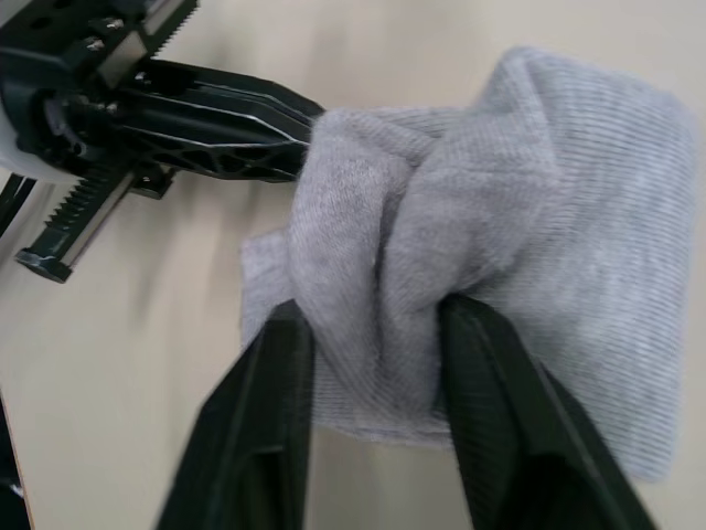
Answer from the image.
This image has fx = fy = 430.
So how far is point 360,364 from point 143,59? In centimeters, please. 11.3 centimeters
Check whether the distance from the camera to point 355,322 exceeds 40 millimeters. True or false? true
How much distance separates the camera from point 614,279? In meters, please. 0.083 meters
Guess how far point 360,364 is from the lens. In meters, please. 0.087 meters
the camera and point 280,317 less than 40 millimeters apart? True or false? false
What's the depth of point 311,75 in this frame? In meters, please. 0.187 meters
